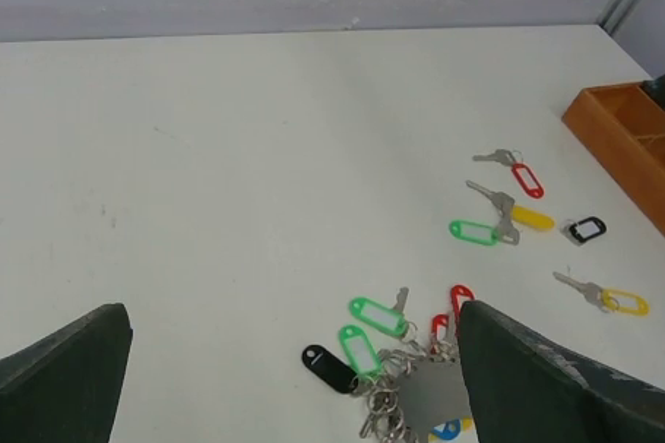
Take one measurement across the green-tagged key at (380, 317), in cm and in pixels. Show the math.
Physical size ≈ 5.1 cm
Edges: (349, 302), (406, 330)
Size in the image = √((406 − 349)² + (330 − 302)²) = 64 px
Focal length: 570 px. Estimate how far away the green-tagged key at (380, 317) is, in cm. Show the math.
Distance from the camera = focal length × physical size / size in the image = 570 × 5.1 / 64 = 45.4 cm
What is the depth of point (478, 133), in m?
0.645
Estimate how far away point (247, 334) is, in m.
0.435
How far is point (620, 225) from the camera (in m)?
0.600
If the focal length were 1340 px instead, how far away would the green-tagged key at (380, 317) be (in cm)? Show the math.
Distance from the camera = focal length × physical size / size in the image = 1340 × 5.1 / 64 = 106.8 cm
